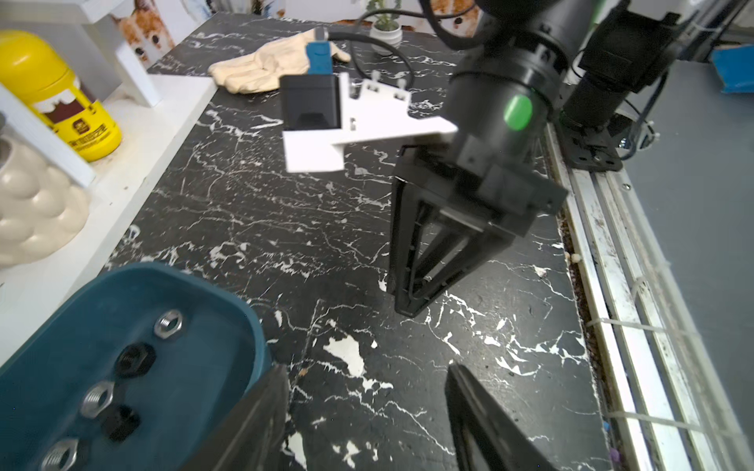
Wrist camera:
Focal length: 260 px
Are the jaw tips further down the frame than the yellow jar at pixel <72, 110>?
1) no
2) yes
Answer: 2) yes
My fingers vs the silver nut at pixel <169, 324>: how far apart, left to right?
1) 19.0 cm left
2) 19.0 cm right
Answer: 1) 19.0 cm left
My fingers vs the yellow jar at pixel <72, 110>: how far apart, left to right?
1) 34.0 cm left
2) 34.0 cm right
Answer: 1) 34.0 cm left
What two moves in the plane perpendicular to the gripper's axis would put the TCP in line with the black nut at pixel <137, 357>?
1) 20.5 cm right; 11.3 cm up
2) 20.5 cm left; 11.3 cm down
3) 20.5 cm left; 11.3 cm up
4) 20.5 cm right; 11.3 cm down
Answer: 2) 20.5 cm left; 11.3 cm down
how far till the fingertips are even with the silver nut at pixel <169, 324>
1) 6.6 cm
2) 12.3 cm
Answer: 2) 12.3 cm
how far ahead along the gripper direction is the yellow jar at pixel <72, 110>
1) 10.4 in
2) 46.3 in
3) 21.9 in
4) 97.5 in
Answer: 1) 10.4 in
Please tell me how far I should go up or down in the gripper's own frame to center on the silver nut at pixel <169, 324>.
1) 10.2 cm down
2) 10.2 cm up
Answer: 1) 10.2 cm down
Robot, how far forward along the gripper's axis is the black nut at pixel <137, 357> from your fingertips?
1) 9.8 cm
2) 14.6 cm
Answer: 1) 9.8 cm
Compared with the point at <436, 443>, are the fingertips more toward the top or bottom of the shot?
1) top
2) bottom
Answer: 1) top
